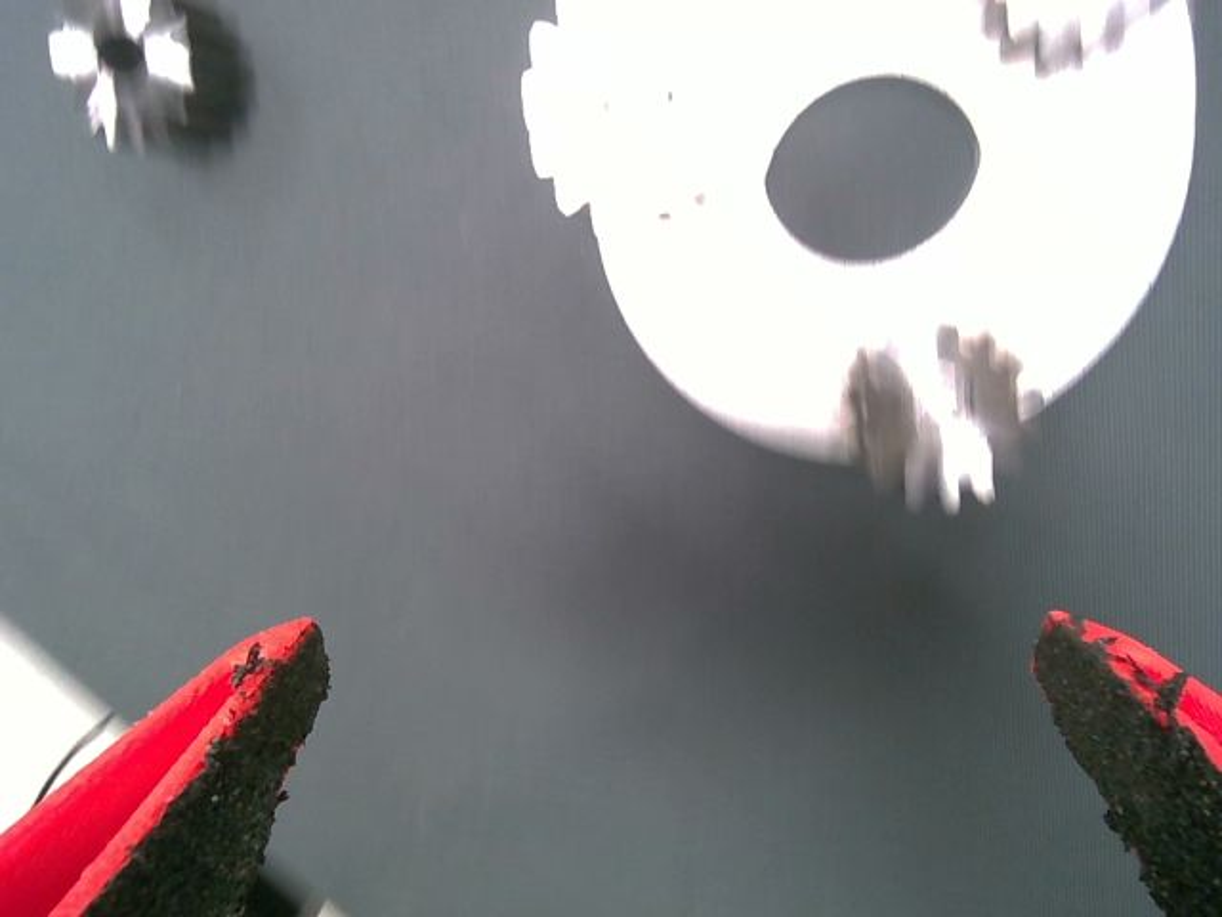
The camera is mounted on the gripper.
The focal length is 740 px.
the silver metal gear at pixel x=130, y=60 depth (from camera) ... 188 millimetres
